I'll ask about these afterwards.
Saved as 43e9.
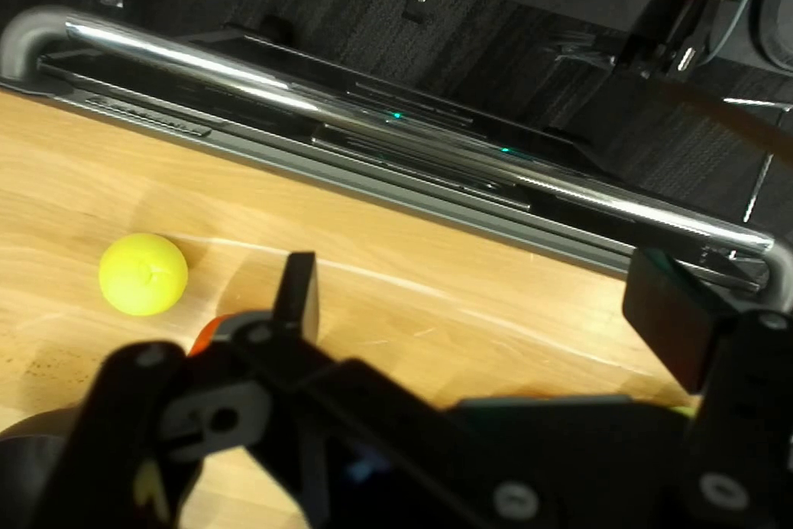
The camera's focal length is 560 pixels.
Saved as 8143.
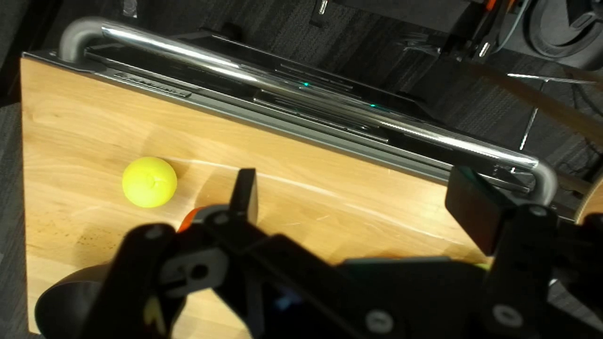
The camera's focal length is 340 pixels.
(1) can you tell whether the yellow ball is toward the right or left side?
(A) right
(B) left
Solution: B
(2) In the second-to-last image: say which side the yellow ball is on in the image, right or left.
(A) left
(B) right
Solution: A
